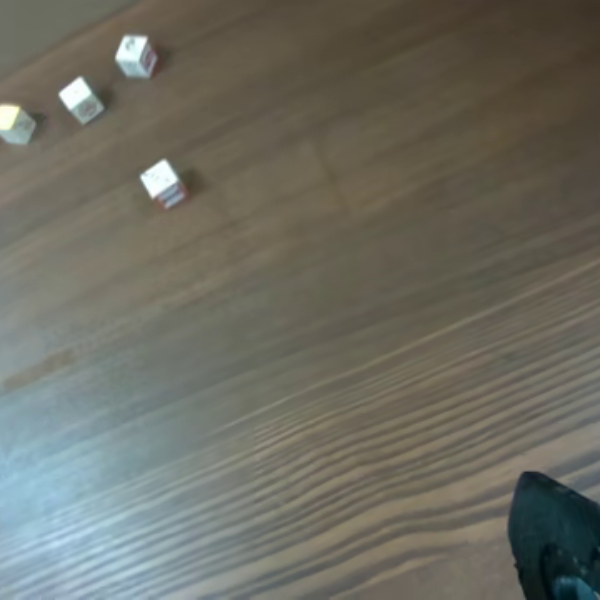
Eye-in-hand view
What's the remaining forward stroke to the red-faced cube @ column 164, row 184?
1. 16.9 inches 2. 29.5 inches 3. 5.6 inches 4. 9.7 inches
1
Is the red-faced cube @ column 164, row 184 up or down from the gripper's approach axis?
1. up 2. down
2
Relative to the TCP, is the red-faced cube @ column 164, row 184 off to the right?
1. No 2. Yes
1
